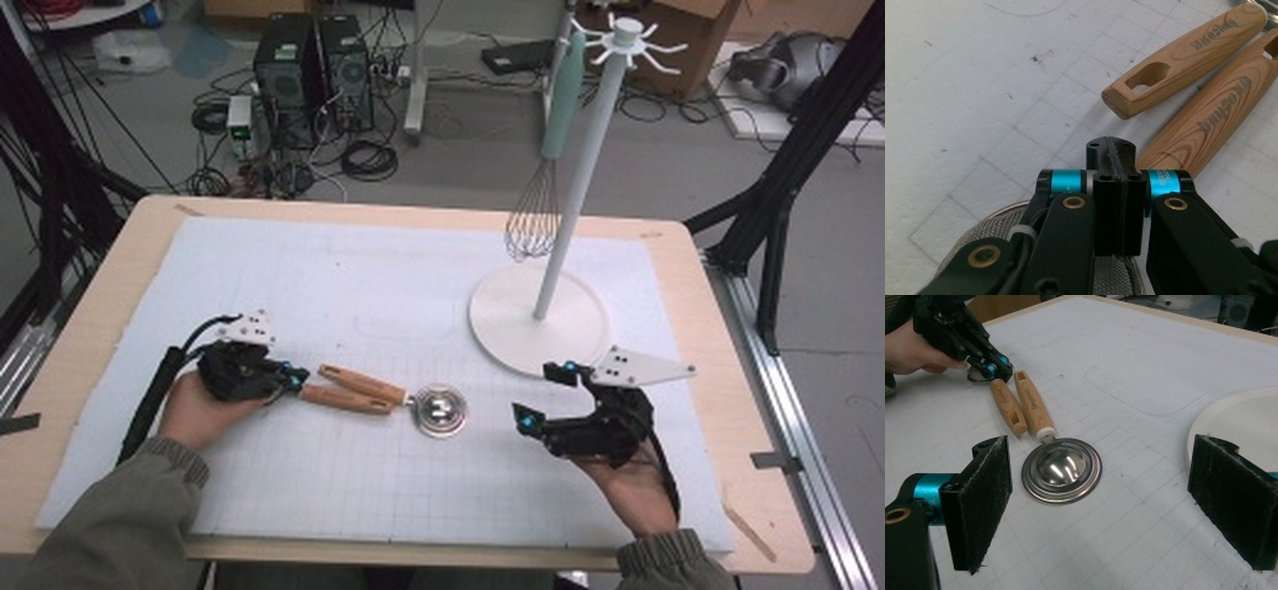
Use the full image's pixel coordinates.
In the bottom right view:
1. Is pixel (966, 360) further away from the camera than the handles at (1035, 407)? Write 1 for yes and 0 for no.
1
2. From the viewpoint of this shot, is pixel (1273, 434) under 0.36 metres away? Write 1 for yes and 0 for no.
1
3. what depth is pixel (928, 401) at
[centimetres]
36.6 centimetres
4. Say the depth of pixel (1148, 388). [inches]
12.8 inches
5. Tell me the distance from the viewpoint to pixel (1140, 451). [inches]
9.9 inches
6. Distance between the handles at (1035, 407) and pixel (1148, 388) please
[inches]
5.5 inches
